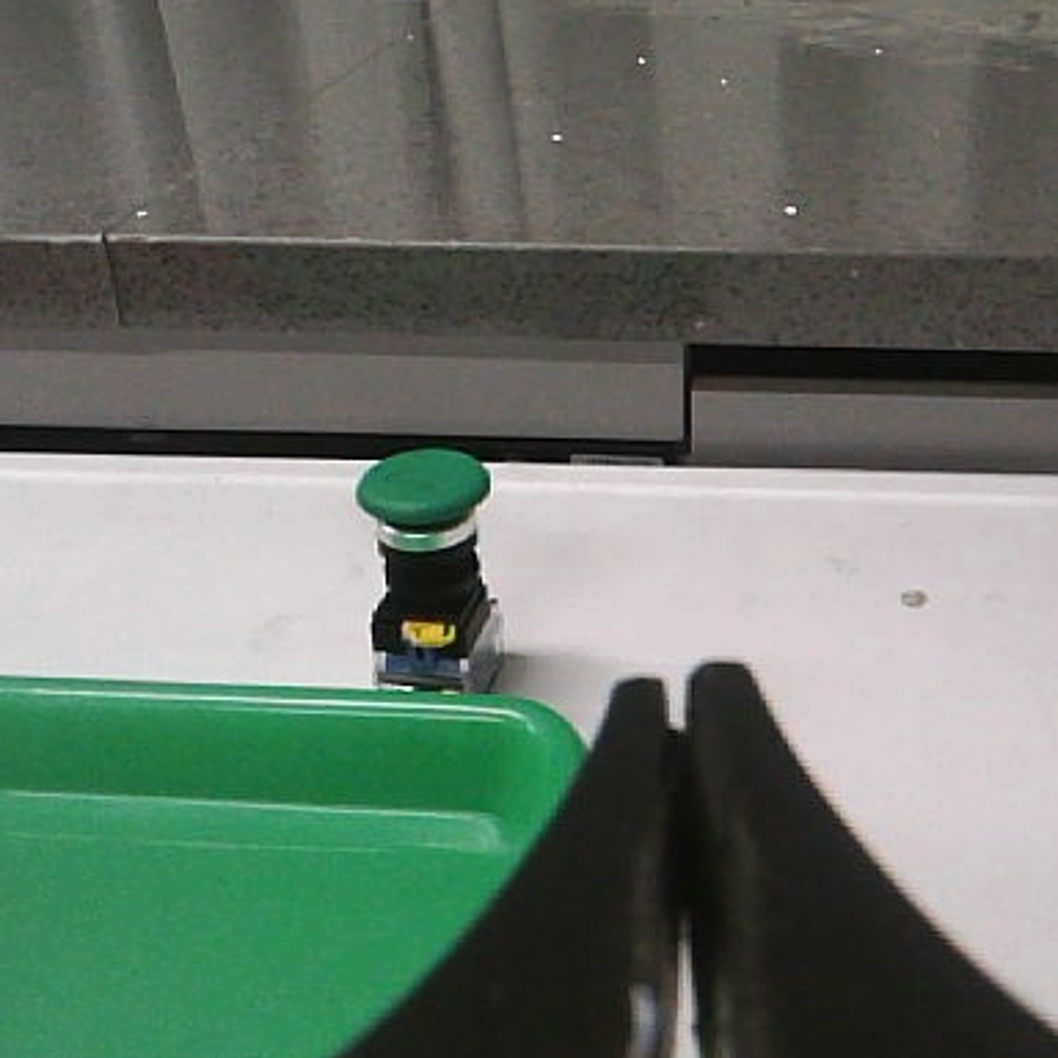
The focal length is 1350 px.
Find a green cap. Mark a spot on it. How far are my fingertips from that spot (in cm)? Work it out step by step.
Where the fingertips would meet: at (704, 775), depth ≈ 11.7 cm
Green cap: at (422, 489), depth ≈ 38.8 cm
Ahead = object depth - fingertip depth = 38.8 - 11.7 = 27.1 cm
Right of the fingertips ≈ -7.3 cm
Down from the fingertips ≈ -0.7 cm
Distance = sqrt(ahead^2 + right^2 + down^2) = sqrt(27.1^2 + (-7.3)^2 + (-0.7)^2) = 28.1 cm
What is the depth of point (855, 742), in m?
0.405
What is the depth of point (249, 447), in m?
0.579
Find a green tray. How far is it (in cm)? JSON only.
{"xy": [75, 888], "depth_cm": 35.4}
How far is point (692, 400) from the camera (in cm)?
55.8
